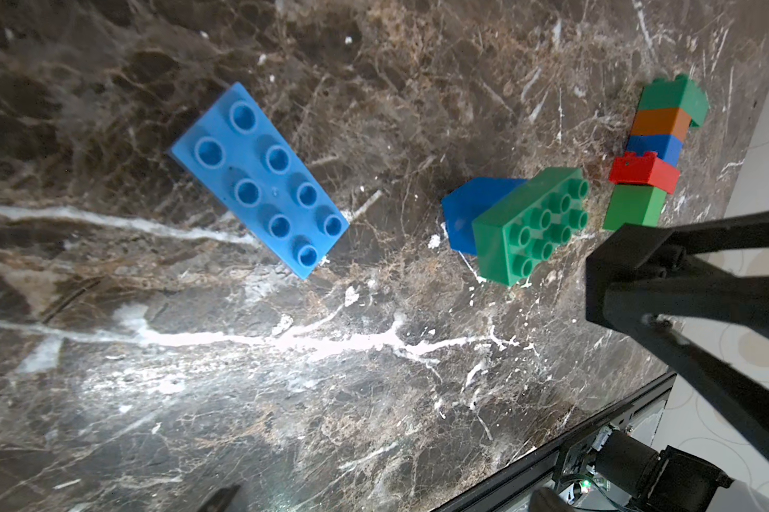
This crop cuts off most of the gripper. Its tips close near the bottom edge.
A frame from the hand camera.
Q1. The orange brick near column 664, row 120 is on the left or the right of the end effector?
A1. right

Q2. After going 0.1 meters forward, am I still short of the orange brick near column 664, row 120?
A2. yes

